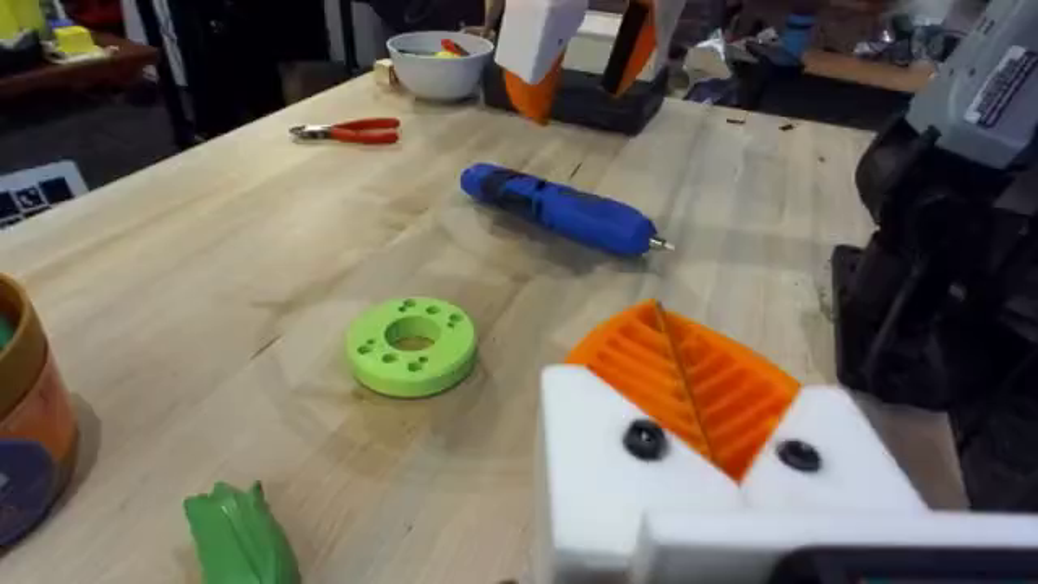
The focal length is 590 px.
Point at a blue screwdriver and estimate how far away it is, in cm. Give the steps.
Pixel: (560, 213)
Opposite edges: (461, 176), (664, 244)
Apparent size = sqrt((664 - 461)^2 + (244 - 176)^2) = 214 px
True size: about 21.3 cm
Depth = focal length * true size / apparent size = 590 * 21.3 / 214 = 58.7 cm
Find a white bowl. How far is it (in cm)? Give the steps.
Pixel: (440, 64)
Opposite edges: (393, 66), (484, 66)
Apparent size = 484 - 393 = 91 px
True size: about 12.7 cm
Depth = focal length * true size / apparent size = 590 * 12.7 / 91 = 82.3 cm
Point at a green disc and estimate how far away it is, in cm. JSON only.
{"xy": [409, 344], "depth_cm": 42.4}
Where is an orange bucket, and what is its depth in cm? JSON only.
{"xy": [25, 424], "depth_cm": 27.8}
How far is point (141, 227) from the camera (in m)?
0.54
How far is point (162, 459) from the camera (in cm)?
34.0
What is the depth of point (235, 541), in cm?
26.8
